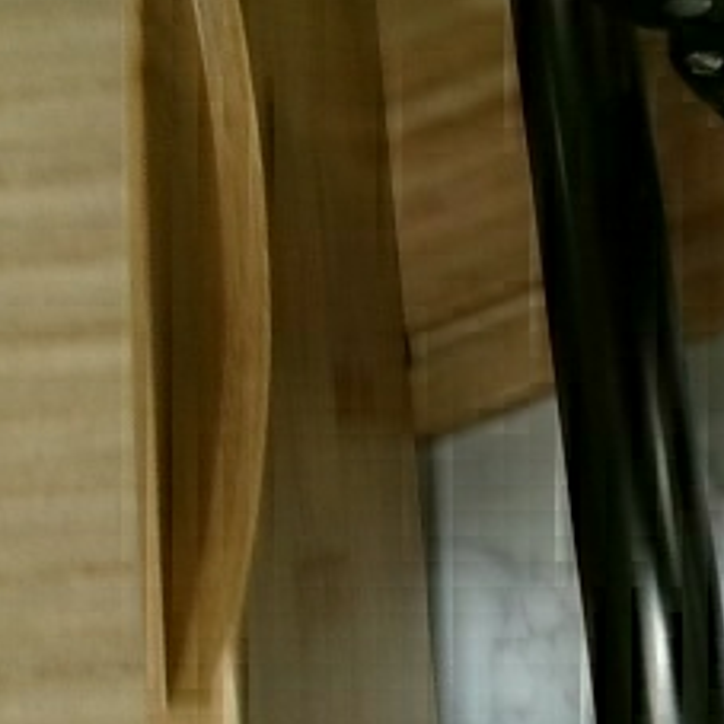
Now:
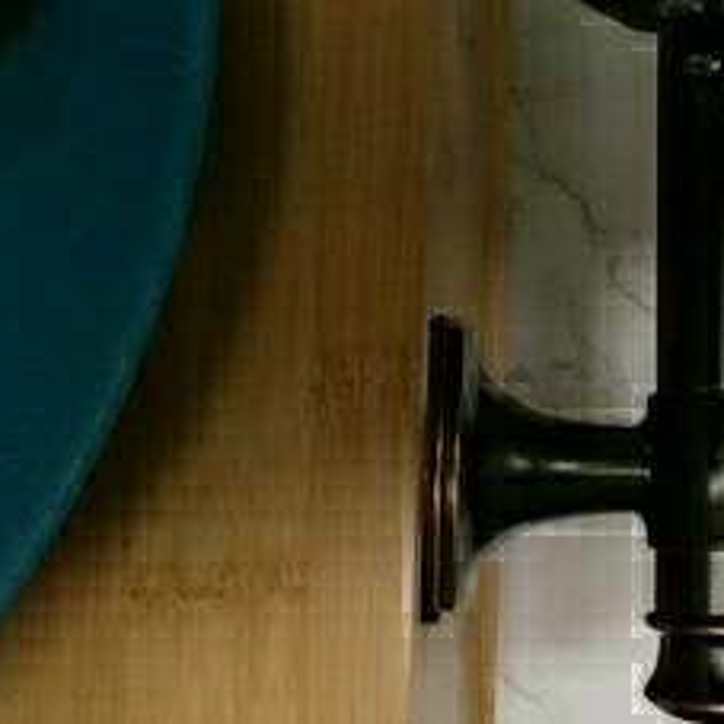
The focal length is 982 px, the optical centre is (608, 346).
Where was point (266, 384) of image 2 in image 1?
out of view
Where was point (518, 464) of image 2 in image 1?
out of view
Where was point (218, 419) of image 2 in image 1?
out of view
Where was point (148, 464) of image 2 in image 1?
out of view
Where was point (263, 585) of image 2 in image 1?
out of view
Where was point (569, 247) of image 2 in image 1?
out of view
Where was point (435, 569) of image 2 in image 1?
moved
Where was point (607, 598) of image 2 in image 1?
out of view
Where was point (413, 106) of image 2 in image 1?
out of view
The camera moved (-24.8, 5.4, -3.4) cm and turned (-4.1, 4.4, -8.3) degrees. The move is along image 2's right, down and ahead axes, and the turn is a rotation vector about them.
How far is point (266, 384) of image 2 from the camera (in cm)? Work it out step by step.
Match in image 1: out of view, so can't triangulate
Estimated depth ≈ 13.4 cm
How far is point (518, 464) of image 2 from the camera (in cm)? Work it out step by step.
Match in image 1: out of view, so can't triangulate
Estimated depth ≈ 14.2 cm
